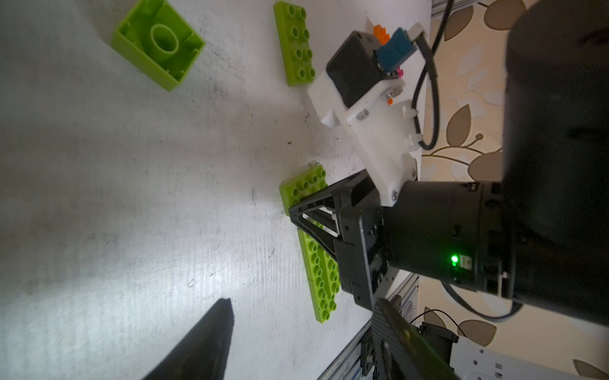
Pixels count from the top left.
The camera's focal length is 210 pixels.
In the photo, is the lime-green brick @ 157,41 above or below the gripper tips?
above
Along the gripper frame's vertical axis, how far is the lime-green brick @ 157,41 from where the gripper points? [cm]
up by 10.3
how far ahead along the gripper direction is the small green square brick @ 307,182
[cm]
13.9
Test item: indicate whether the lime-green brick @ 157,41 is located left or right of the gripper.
left
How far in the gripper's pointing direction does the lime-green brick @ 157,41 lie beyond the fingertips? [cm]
7.5
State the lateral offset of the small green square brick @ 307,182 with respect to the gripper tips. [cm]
right by 0.5
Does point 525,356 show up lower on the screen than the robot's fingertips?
yes
